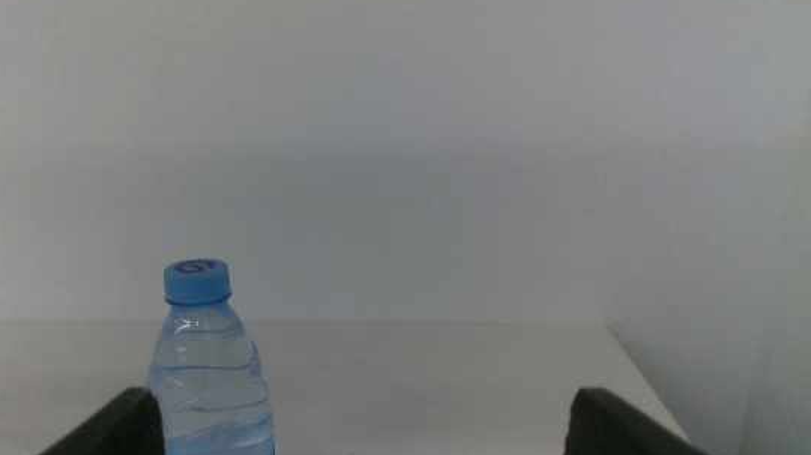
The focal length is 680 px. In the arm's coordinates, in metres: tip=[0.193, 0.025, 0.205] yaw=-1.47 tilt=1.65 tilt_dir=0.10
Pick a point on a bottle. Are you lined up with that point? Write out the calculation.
Bottle: at (208, 386)
Where the gripper would land if it went straight down: below the picture
Error right in the picture ≈ -0.067 m
Error up in the picture ≈ 0.187 m
Picture right, in the arm's axes = (cos(yaw), sin(yaw)) = (cos(-1.47), sin(-1.47)) = (0.101, -0.995)
Picture up, in the arm's axes = (-sin(yaw), cos(yaw)) = (0.995, 0.101)
Move = error right * picture right + error up * picture up = -0.067 * (0.101, -0.995) + 0.187 * (0.995, 0.101) = (0.179, 0.086) m
Goal = tip + move = (0.193, 0.025) + (0.179, 0.086) = (0.372, 0.111) m
Distance to move = sqrt(0.179^2 + 0.086^2) = 0.199 m
Lined up (within 0.02 m)? 0.199 >= 0.02, so no
